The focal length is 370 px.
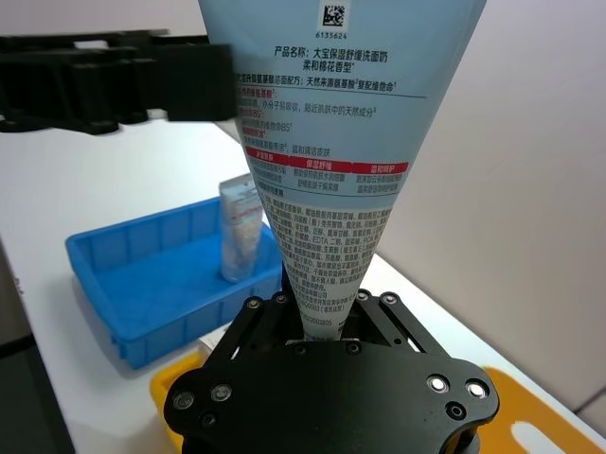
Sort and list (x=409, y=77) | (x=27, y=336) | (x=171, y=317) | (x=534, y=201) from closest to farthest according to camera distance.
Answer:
(x=409, y=77) → (x=171, y=317) → (x=534, y=201) → (x=27, y=336)

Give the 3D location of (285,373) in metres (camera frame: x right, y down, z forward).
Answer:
(-0.006, 0.046, 0.116)

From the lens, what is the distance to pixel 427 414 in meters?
0.102

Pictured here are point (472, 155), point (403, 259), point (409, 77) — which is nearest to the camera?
point (409, 77)

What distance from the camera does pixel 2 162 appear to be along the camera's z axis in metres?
0.658

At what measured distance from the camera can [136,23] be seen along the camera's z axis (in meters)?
0.763

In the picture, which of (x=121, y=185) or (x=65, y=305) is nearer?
(x=65, y=305)

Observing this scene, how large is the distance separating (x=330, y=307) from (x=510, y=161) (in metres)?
0.407

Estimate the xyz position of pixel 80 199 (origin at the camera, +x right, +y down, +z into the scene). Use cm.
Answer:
(-37.5, -4.4, 62.0)

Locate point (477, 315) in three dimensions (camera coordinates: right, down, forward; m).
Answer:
(0.258, 0.134, 0.550)

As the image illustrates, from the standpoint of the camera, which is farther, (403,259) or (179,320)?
(403,259)

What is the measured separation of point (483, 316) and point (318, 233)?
1.691ft

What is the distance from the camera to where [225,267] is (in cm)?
52.1

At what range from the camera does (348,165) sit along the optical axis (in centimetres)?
10.4

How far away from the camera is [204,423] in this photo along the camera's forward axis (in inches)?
4.07

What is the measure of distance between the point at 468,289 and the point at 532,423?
0.226 meters

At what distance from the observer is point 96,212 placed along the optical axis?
60.1 centimetres

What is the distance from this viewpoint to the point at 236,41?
94mm

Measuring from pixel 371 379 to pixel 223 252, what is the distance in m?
0.418

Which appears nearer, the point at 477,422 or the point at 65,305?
the point at 477,422

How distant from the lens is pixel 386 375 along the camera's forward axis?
4.48 inches

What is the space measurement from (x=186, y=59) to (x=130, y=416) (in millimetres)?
394

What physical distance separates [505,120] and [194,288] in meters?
0.451
